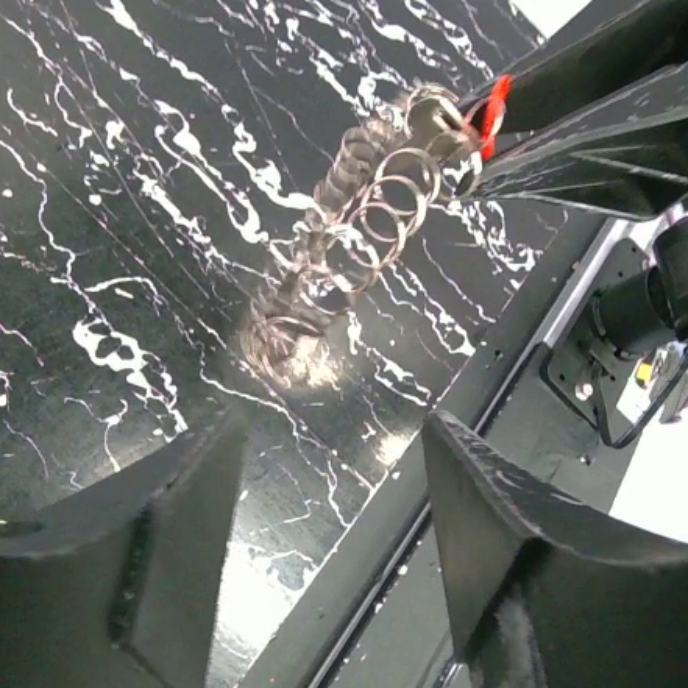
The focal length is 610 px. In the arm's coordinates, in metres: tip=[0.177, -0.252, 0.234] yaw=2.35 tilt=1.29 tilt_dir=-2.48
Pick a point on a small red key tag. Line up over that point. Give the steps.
Small red key tag: at (496, 102)
Where the gripper would land: (175, 516)
Gap right in the image ≈ 0.050 m
Gap up in the image ≈ 0.110 m
Image right, in the arm's axes = (cos(yaw), sin(yaw)) = (cos(2.35), sin(2.35)) = (-0.703, 0.711)
Image up, in the arm's axes = (-sin(yaw), cos(yaw)) = (-0.711, -0.703)
Move = gap right · image right + gap up · image up = 0.050 · (-0.703, 0.711) + 0.110 · (-0.711, -0.703) = (-0.113, -0.042) m
Target = tip + move = (0.177, -0.252) + (-0.113, -0.042) = (0.064, -0.294) m
Distance to move = √((-0.113)² + (-0.042)²) = 0.121 m
Lined up before the move (within 0.02 m)? 0.121 ≥ 0.02, so no
